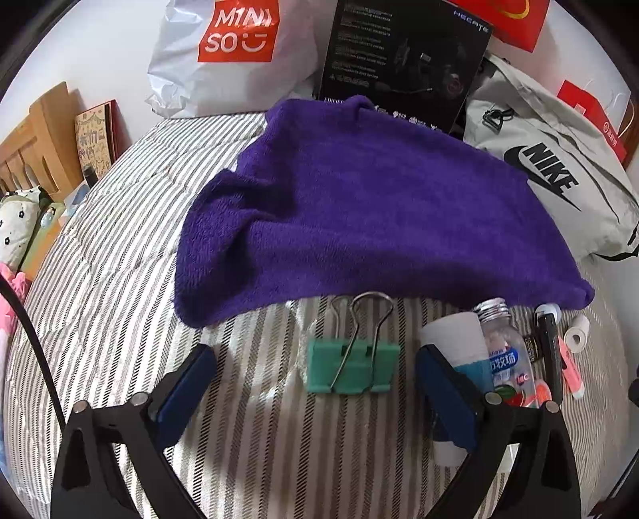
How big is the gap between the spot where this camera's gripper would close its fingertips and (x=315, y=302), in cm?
2.1

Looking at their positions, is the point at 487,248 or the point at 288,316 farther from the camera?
the point at 487,248

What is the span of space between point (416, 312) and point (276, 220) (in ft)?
0.323

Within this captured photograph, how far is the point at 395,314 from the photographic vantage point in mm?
137

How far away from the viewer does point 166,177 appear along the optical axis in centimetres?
18.2

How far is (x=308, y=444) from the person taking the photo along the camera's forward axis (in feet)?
0.312

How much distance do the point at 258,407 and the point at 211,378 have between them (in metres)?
0.026

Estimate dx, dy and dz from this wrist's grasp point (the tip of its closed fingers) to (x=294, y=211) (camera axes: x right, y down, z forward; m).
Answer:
(-0.014, -0.079, 0.032)

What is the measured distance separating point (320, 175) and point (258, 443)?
0.190m

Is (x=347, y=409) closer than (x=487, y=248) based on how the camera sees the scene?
Yes

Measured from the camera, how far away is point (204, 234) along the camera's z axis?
0.099 meters

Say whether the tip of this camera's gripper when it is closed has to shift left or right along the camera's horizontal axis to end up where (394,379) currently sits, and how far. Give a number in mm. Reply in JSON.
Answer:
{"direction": "right", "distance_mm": 42}

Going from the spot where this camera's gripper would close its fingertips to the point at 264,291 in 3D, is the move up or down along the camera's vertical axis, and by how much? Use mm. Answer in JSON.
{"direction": "up", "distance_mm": 27}

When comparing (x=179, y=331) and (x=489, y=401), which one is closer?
(x=489, y=401)

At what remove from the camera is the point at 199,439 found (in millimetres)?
87

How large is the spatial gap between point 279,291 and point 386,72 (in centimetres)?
32.4

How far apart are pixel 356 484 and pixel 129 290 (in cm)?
16.6

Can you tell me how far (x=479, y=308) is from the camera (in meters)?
0.122

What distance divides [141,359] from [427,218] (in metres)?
0.221

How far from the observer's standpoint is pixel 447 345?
10.0 centimetres

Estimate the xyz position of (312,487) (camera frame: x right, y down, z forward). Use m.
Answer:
(-0.002, 0.097, 0.082)

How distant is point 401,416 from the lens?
0.348 feet

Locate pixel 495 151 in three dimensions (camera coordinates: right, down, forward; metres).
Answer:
(0.268, -0.187, 0.256)

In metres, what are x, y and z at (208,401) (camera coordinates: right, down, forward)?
(-0.052, 0.059, 0.099)

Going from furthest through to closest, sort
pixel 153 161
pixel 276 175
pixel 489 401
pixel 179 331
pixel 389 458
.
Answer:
1. pixel 153 161
2. pixel 276 175
3. pixel 179 331
4. pixel 389 458
5. pixel 489 401

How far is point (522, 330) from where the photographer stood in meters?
0.143

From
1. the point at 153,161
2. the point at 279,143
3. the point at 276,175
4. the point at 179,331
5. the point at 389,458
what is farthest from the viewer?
the point at 153,161
